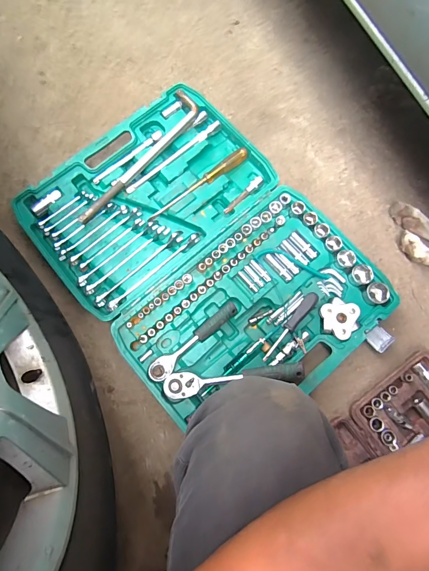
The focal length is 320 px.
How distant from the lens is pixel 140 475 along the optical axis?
0.57 meters

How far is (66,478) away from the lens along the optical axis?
407 millimetres

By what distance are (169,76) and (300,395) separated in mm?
778

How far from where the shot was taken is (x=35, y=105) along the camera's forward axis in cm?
74.3

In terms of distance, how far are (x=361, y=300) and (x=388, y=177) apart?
0.29 meters

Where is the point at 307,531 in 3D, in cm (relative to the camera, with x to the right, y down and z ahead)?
(6.0, 15.8, 20.7)

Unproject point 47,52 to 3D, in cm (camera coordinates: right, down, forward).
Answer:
(-40.1, -55.9, 77.6)

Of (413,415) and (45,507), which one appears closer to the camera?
(45,507)

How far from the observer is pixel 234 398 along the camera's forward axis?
31.3 cm

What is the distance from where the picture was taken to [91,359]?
24.12 inches

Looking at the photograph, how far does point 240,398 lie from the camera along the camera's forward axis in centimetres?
30.8

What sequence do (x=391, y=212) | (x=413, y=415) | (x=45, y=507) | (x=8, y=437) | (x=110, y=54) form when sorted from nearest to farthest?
1. (x=8, y=437)
2. (x=45, y=507)
3. (x=413, y=415)
4. (x=391, y=212)
5. (x=110, y=54)

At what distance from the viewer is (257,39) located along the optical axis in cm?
78.8

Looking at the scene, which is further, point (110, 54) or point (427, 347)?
point (110, 54)

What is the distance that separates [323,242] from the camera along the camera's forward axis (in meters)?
0.63

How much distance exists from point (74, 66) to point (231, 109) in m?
0.39

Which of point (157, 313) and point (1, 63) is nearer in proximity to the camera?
point (157, 313)

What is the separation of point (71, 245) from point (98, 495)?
1.417 ft

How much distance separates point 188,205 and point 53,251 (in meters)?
0.28

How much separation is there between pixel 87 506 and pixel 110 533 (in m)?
0.06

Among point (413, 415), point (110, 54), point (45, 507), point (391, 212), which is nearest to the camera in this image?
point (45, 507)

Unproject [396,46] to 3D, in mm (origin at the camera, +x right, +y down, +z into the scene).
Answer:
(250, -329, 445)

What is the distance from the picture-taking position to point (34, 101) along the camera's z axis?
744 mm
